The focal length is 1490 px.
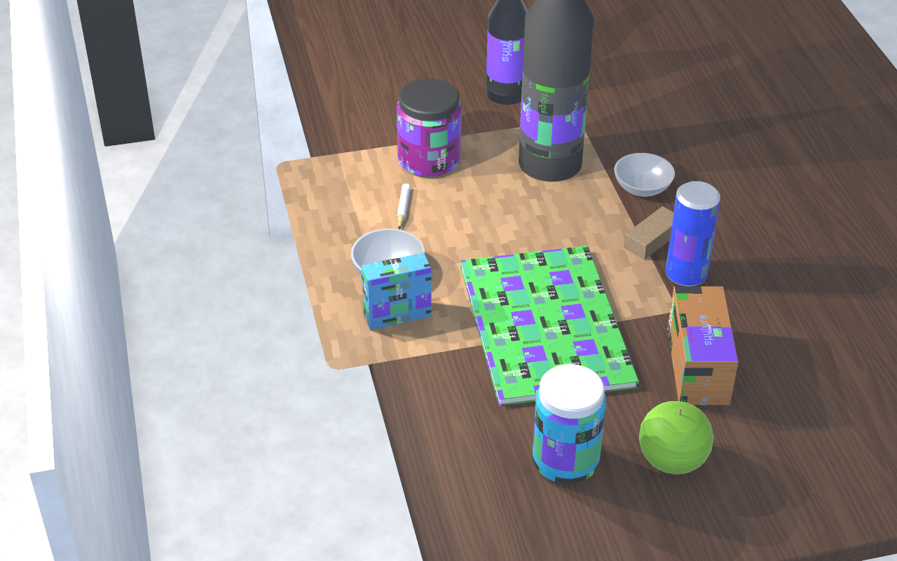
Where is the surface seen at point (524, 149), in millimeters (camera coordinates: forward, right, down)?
(2021, 103, -178)

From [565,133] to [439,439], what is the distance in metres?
0.50

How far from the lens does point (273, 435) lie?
8.937 feet

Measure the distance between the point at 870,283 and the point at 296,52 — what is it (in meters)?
0.92

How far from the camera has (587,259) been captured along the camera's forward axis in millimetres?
1897

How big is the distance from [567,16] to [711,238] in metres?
0.33

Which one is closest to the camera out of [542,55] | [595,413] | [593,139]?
[595,413]

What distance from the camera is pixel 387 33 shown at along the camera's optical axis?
2.30 m

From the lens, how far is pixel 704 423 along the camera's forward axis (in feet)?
5.31

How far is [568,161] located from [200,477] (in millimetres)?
1015

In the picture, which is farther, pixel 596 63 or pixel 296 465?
pixel 296 465

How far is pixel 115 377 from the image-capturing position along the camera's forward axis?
7.640 feet

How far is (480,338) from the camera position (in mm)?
1806

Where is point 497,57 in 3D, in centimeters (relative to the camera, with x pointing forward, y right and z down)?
(211.1, 6.9, -31.7)

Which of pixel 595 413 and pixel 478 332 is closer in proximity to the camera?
pixel 595 413

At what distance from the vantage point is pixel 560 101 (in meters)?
1.94

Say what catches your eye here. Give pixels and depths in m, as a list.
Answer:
- bowl [644, 174]: 2.036 m
- box [702, 346]: 1.696 m

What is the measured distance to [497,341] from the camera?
178.7cm
